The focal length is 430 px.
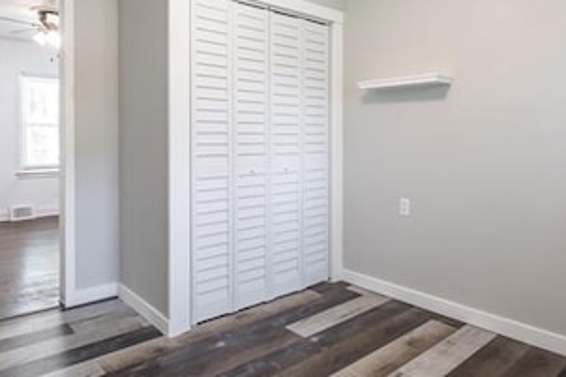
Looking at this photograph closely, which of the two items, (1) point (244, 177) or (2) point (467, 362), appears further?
(1) point (244, 177)

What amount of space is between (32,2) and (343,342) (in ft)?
14.3

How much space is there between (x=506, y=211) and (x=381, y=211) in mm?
883

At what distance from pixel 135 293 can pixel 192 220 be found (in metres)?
0.72

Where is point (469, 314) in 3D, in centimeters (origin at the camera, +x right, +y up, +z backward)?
(114, -74, -273)

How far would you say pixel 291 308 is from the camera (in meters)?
2.98

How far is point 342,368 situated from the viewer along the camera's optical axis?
7.42ft

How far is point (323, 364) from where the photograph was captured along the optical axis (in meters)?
2.29

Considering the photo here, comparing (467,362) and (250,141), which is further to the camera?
(250,141)

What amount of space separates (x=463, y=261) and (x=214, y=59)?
1.98m

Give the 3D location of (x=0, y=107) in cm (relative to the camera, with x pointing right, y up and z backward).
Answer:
(-392, 116, -595)

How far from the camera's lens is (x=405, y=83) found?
8.93 ft

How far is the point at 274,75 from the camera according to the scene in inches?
115

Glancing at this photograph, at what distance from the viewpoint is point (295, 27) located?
3.01 meters

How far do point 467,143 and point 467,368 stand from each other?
1.24 meters

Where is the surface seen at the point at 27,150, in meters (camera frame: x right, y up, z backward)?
(-3.67, 0.58, -6.20)

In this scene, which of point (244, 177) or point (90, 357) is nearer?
point (90, 357)

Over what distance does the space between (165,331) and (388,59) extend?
2.29 metres

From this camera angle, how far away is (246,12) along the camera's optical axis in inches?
108

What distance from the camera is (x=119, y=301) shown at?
310 cm

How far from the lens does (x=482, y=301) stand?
268cm
